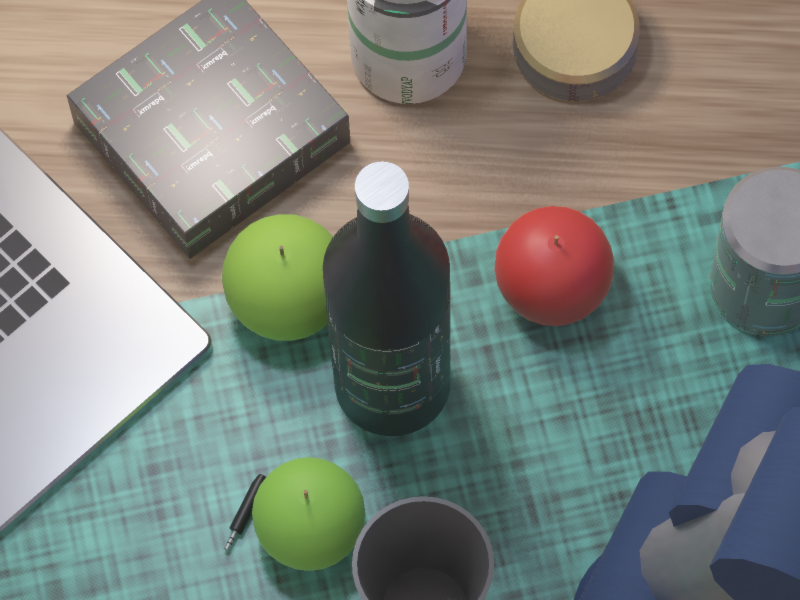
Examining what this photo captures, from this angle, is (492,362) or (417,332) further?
(492,362)

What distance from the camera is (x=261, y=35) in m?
1.981

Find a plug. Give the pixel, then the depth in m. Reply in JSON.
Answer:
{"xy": [244, 511], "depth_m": 1.885}

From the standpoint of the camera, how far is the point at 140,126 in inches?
77.01

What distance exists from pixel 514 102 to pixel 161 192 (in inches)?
9.93

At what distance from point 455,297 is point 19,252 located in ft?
0.951

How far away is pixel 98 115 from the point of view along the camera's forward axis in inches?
77.16

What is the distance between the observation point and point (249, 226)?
191.0cm

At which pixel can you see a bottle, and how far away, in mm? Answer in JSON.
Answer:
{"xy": [388, 309], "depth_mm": 1732}

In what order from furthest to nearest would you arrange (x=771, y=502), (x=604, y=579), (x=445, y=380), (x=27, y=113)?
(x=27, y=113)
(x=445, y=380)
(x=604, y=579)
(x=771, y=502)

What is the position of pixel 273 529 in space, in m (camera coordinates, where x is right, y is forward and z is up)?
(-0.078, 1.832, -0.142)

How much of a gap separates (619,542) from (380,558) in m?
0.173

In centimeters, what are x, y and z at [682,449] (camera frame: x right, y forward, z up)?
(18.2, 190.6, -9.6)

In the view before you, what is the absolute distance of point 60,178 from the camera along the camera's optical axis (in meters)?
1.990

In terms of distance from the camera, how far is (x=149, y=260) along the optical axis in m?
1.965

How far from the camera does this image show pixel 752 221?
6.062 feet

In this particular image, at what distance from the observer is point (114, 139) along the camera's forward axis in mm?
1953

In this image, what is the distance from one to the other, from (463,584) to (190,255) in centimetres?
29.2

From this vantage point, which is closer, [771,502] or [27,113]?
[771,502]
